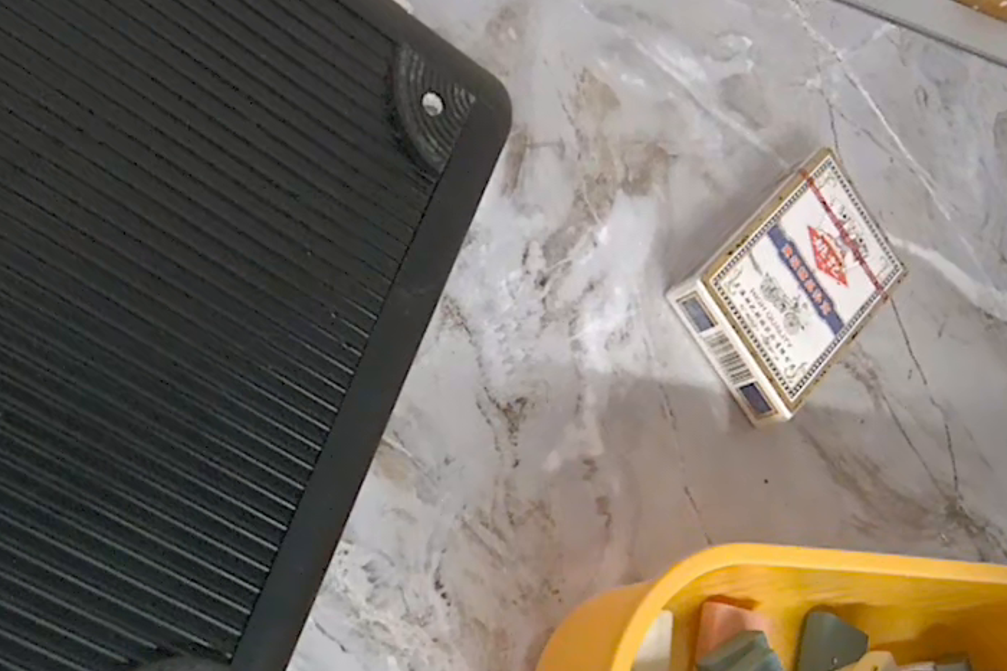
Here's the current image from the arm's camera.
Input: Would a 10 cm slot accommodate the storage box @ [777, 300] widthwise?
Output: yes
